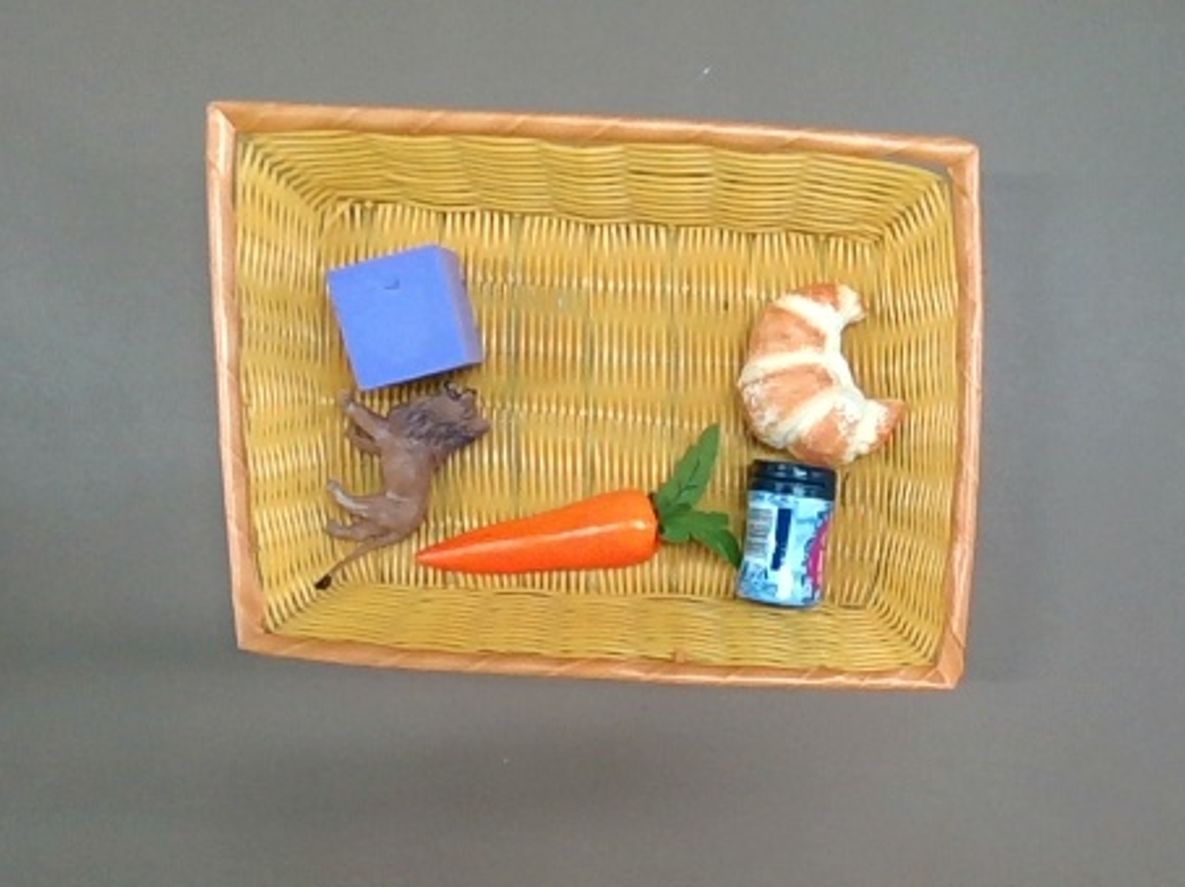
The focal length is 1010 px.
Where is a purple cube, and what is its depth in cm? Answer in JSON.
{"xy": [403, 303], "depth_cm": 52.3}
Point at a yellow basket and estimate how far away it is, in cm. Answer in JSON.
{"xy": [625, 246], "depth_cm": 57.8}
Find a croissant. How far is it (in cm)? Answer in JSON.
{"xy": [810, 410], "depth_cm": 54.9}
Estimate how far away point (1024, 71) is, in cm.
57.0
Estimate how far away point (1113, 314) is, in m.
0.59
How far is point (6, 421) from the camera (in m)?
0.59
